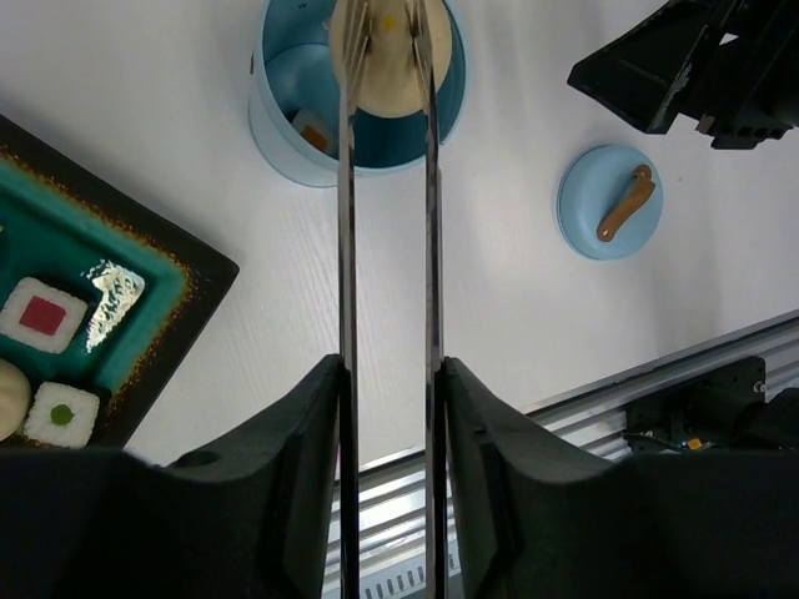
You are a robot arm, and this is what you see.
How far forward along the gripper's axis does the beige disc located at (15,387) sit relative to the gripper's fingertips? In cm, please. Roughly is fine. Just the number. 8
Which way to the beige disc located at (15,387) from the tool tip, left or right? left
